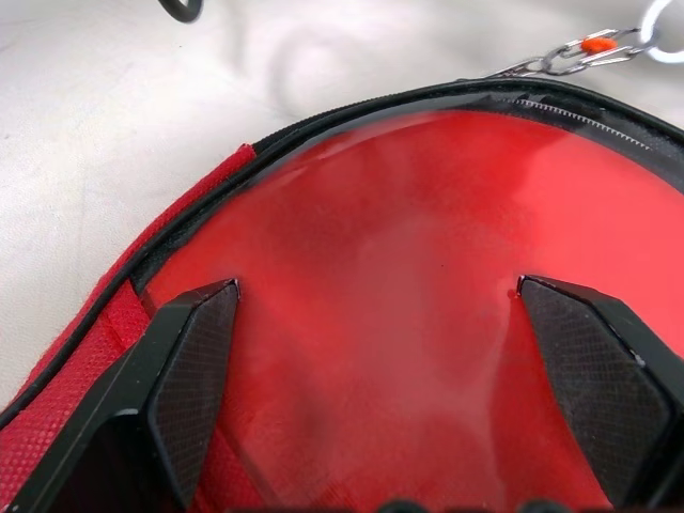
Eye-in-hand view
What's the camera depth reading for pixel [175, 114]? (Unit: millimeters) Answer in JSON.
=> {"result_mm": 154}
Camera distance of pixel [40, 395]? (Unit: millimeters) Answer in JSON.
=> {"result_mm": 89}
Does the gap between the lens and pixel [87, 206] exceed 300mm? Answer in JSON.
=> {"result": false}
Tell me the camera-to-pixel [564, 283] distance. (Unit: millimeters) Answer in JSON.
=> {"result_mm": 90}
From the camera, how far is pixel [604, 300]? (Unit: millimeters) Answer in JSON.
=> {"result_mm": 77}
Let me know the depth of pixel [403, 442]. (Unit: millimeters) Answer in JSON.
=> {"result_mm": 89}
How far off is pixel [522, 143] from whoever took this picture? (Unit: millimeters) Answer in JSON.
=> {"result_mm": 123}
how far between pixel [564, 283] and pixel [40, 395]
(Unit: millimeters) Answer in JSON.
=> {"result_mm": 115}
